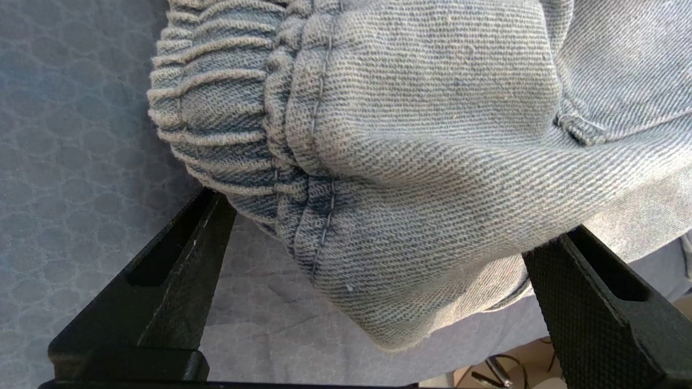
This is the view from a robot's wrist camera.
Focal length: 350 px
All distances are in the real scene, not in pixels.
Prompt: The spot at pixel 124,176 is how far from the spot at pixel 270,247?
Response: 51 mm

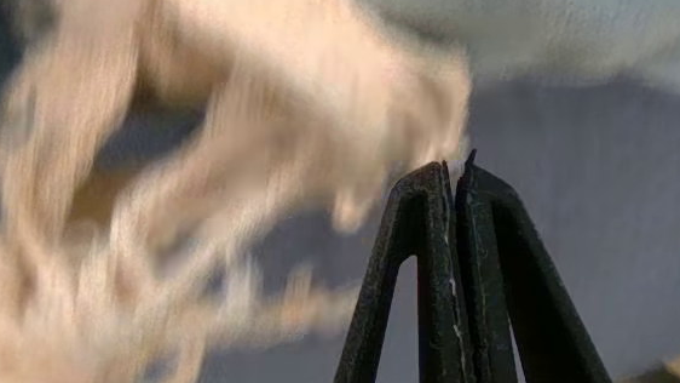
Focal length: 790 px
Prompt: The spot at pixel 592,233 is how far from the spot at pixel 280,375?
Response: 96 mm

